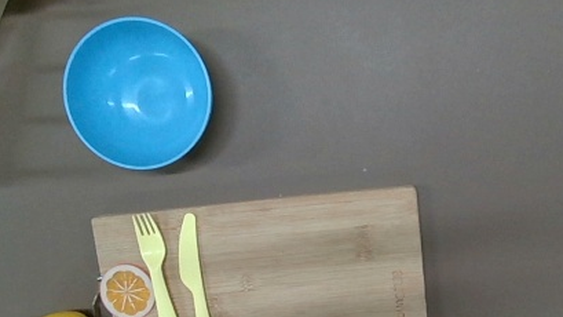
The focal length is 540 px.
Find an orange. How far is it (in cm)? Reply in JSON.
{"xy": [124, 287], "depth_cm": 54.4}
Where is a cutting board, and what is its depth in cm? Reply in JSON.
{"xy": [317, 291], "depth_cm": 54.7}
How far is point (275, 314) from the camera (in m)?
0.551
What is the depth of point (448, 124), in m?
0.531
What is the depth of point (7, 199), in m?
0.549
